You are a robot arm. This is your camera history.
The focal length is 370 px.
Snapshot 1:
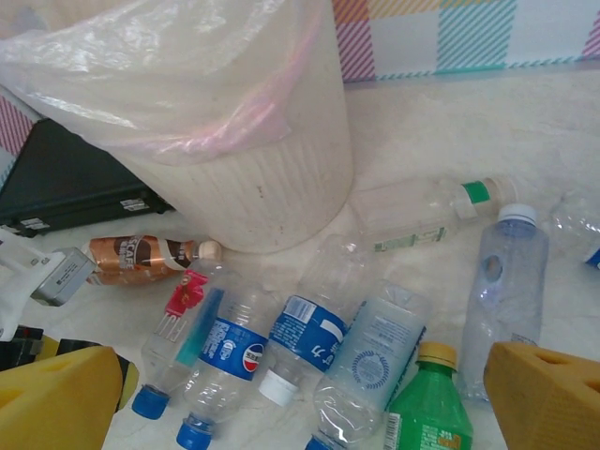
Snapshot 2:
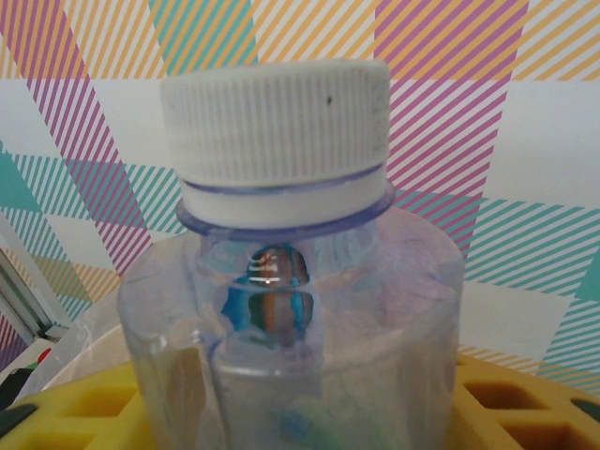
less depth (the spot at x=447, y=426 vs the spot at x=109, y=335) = spot at x=447, y=426
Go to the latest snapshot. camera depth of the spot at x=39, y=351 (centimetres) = 62.7
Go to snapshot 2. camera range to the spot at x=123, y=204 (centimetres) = 43.0
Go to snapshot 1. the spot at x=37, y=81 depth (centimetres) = 21.5
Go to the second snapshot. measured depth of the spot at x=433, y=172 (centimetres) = 28.6
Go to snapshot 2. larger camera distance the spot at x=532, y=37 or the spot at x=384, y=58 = spot at x=384, y=58
